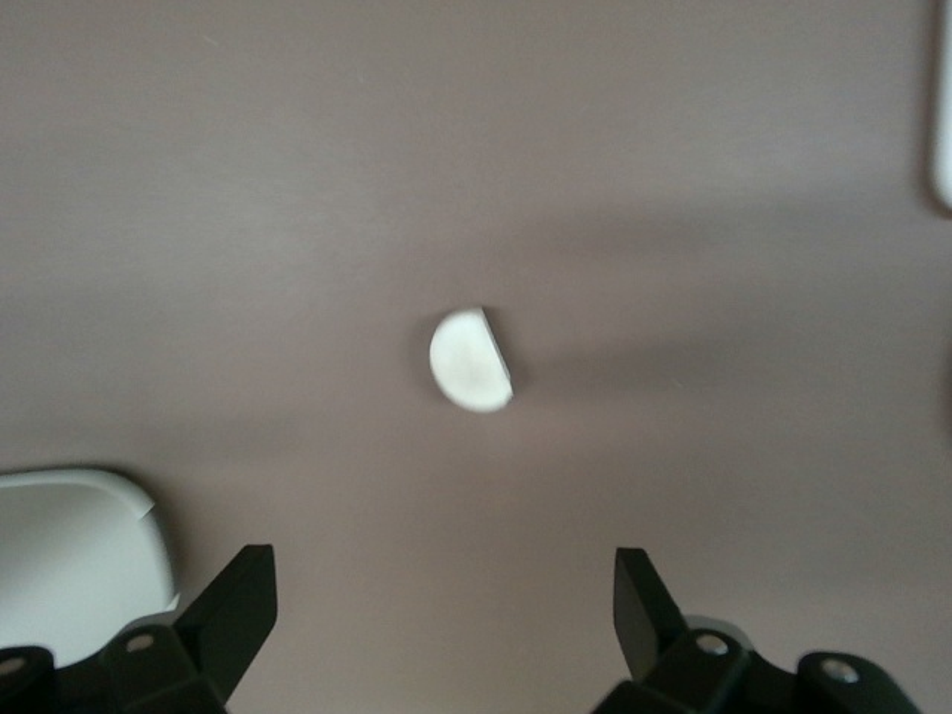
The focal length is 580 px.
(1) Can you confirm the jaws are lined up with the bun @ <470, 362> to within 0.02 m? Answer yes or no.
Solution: No
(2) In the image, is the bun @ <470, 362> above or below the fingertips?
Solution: In the image, the bun @ <470, 362> is above the fingertips.
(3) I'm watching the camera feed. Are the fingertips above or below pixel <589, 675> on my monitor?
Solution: The fingertips appear above pixel <589, 675> in the picture.
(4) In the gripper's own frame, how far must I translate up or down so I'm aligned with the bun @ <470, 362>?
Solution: It's 5 cm up in the gripper's frame.
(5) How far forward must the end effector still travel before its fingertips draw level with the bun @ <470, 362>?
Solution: The bun @ <470, 362> is 20 cm ahead.
